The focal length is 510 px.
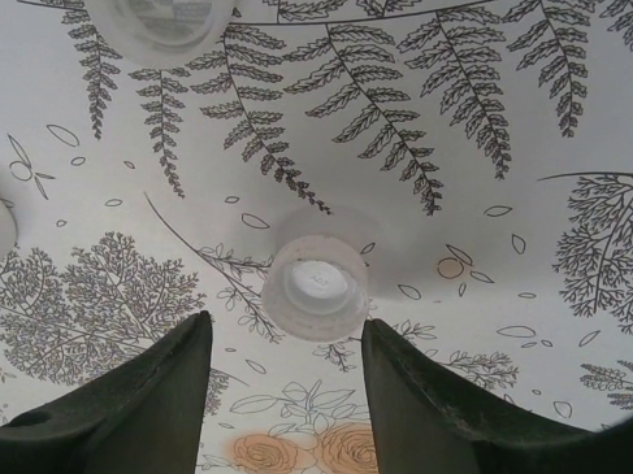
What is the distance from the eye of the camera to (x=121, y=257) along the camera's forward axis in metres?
0.16

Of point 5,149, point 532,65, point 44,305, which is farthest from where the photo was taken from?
point 44,305

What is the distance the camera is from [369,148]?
136 millimetres

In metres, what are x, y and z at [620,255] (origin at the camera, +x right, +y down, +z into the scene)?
(0.083, 0.005, 0.143)

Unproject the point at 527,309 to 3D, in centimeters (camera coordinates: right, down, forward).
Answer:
(6.3, 2.2, 15.5)

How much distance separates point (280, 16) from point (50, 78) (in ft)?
0.21

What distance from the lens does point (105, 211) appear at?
0.508 feet

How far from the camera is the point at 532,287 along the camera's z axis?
0.15 metres

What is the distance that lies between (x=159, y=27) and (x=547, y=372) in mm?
153

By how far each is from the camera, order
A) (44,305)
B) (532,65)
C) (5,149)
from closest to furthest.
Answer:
(532,65) → (5,149) → (44,305)

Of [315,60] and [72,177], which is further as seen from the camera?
[72,177]

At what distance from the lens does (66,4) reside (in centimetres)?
12.5

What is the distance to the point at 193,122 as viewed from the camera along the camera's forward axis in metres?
0.14

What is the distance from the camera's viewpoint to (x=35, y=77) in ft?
0.45

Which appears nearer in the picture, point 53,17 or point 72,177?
point 53,17

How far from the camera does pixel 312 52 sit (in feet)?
0.41

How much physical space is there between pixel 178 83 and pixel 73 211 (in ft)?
0.18

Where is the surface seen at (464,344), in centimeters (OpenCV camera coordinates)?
(4.7, 3.5, 16.5)

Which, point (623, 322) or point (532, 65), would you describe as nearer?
point (532, 65)

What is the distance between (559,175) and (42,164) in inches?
5.69

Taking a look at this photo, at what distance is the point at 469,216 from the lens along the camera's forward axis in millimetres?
142

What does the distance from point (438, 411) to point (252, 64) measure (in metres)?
0.09

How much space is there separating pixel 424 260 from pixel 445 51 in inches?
2.28
